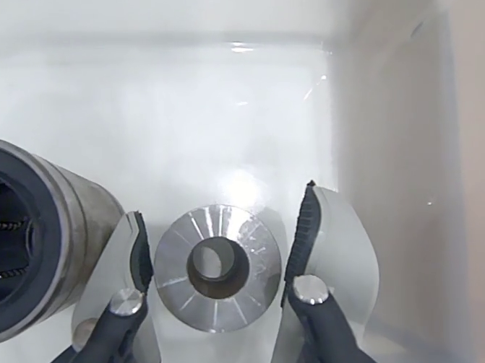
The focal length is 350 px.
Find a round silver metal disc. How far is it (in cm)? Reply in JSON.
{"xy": [216, 260], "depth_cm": 10.7}
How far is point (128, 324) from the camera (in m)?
0.083
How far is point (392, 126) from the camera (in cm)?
12.2
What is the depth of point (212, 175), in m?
0.154
